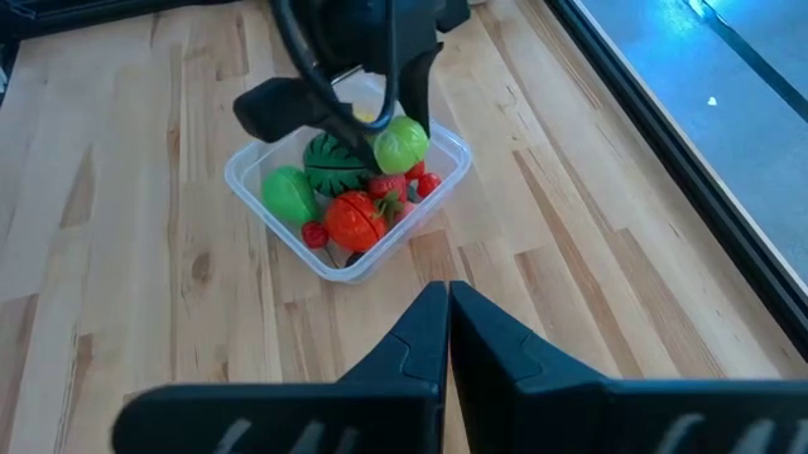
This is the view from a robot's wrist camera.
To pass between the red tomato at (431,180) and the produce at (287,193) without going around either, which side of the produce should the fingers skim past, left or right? right
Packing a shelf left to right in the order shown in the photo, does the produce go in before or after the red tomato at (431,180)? before
